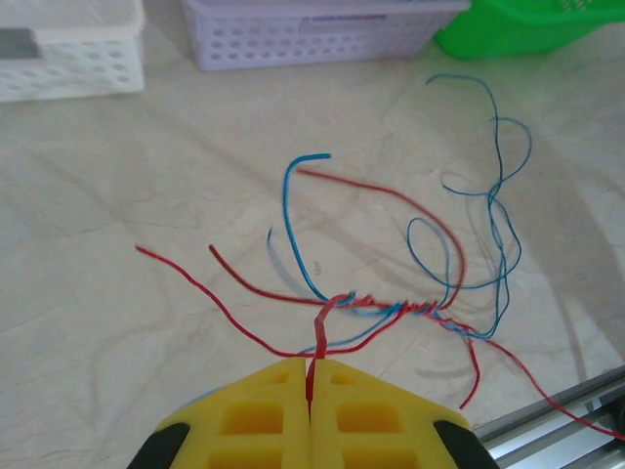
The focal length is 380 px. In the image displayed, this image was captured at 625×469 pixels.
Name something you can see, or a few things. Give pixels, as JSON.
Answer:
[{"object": "cables", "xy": [391, 311]}]

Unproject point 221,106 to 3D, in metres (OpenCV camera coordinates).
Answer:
(-0.076, -0.114, 0.340)

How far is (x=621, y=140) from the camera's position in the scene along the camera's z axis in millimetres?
478

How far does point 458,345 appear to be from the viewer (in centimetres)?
34.3

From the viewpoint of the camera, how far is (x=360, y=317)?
1.067ft

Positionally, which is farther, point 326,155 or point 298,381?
point 326,155

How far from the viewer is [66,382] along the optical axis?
25.7cm

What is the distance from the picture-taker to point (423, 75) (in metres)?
0.41

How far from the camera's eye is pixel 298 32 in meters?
0.32

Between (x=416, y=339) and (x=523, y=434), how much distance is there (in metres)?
0.13

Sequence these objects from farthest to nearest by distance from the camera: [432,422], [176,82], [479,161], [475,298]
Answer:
[479,161], [475,298], [176,82], [432,422]

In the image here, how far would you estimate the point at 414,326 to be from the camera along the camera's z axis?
33.6cm

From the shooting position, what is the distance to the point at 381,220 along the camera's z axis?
354 mm

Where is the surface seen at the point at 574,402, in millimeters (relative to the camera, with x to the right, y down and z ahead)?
(255, 158, 361)

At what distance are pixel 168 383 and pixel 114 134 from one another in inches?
7.85

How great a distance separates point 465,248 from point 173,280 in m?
0.27

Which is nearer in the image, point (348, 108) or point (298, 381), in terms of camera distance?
point (298, 381)

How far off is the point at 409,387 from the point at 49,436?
0.27m
